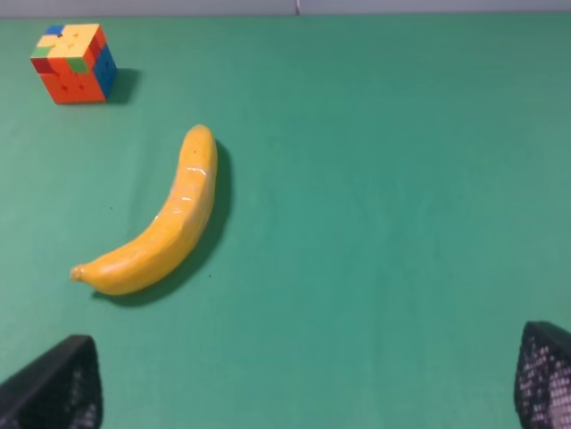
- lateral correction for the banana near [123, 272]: Left.
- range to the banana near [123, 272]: 0.401 m.
